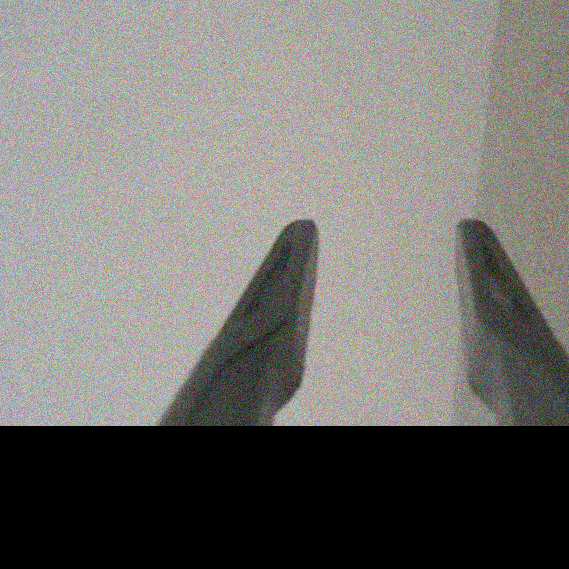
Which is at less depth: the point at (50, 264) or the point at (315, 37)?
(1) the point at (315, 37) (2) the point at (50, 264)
1
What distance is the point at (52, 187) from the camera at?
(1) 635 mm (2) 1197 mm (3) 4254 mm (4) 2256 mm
1
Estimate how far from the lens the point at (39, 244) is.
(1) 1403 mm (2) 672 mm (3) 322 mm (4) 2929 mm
2
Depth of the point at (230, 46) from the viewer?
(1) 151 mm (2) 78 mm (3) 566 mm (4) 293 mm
3
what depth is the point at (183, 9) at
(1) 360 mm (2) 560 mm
2
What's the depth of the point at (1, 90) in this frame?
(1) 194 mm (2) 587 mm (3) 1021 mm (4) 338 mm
2
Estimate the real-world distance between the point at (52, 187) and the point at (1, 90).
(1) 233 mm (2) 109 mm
2
